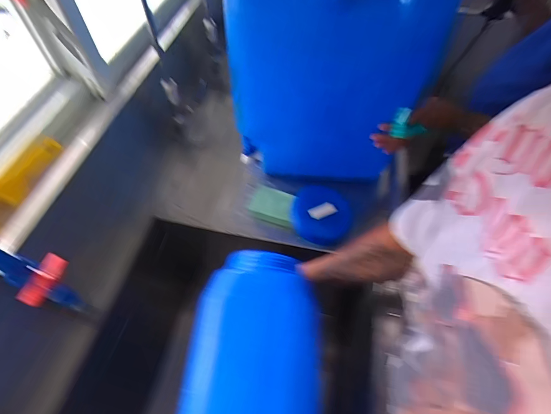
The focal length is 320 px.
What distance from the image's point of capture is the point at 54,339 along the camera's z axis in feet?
2.315

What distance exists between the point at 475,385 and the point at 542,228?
0.450 feet

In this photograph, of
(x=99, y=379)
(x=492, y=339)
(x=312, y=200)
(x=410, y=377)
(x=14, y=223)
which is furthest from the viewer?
(x=99, y=379)

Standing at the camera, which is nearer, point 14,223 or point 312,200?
point 14,223

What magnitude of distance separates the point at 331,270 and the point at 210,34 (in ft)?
2.312

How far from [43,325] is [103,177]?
0.355 meters

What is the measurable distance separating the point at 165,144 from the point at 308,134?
367mm

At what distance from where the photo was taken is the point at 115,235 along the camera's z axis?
31.30 inches

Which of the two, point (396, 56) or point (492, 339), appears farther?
point (396, 56)

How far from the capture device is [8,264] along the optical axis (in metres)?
0.396

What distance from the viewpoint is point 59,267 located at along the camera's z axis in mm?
433

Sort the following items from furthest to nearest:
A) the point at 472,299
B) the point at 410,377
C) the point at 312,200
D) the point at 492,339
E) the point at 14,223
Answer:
the point at 312,200
the point at 14,223
the point at 410,377
the point at 472,299
the point at 492,339

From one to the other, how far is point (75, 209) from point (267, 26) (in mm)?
602

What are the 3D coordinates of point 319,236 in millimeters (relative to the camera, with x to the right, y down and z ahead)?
(85, 56, 603)

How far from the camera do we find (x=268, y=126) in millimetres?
624

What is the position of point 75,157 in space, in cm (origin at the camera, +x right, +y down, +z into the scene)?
(-34.5, -8.5, 54.4)

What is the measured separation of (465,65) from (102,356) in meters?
1.149

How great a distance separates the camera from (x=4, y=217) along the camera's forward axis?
0.482 m

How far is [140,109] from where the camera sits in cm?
71.0

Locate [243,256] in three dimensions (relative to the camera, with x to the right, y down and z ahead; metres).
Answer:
(-0.048, 0.075, 0.477)

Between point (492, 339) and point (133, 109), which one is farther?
point (133, 109)

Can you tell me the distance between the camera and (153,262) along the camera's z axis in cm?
84.8

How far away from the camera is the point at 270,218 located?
637 mm
